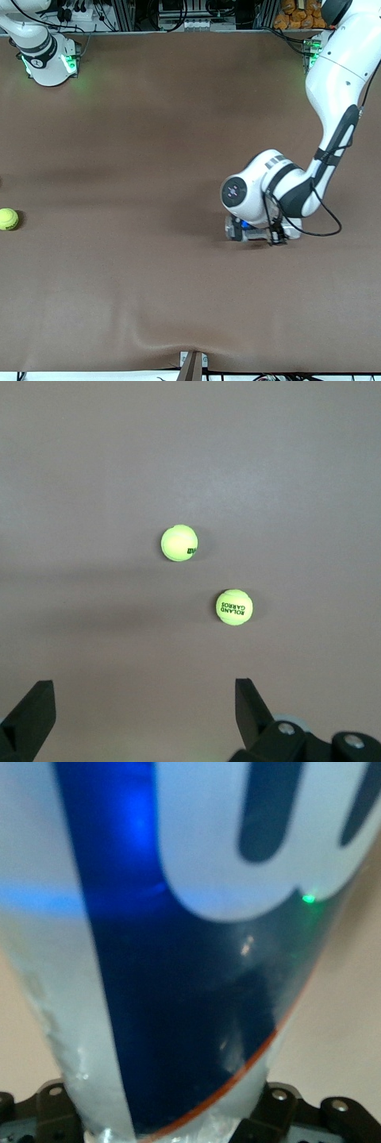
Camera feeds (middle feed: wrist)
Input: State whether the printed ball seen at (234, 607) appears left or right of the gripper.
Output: Right
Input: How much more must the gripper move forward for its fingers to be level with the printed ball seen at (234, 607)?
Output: 393 mm
